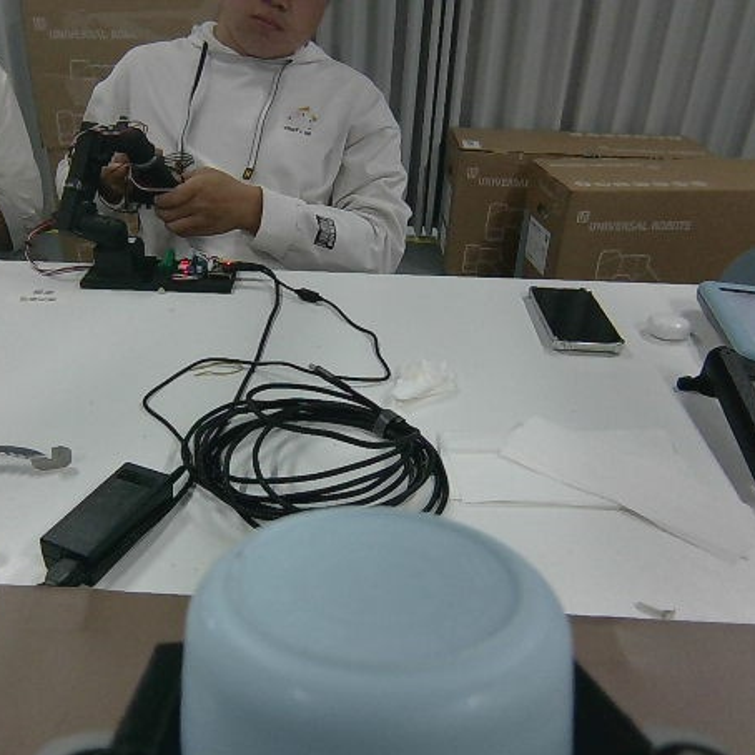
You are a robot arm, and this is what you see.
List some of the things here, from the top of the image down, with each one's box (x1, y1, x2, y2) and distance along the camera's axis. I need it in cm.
1. smartphone: [529, 286, 625, 354], 92.4 cm
2. small white round object: [647, 313, 692, 341], 90.8 cm
3. crumpled white tissue: [391, 359, 457, 402], 80.6 cm
4. black power adapter: [40, 462, 176, 587], 56.4 cm

